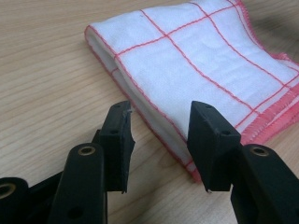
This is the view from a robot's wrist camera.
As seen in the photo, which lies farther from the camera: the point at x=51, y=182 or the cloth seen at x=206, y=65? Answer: the cloth seen at x=206, y=65
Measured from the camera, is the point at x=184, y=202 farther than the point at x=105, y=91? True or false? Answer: false
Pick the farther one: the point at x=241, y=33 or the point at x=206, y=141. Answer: the point at x=241, y=33
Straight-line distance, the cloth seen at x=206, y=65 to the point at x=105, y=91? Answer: about 7.6 centimeters
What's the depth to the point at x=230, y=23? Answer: about 17.6 centimeters
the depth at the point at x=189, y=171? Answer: about 11.5 centimeters
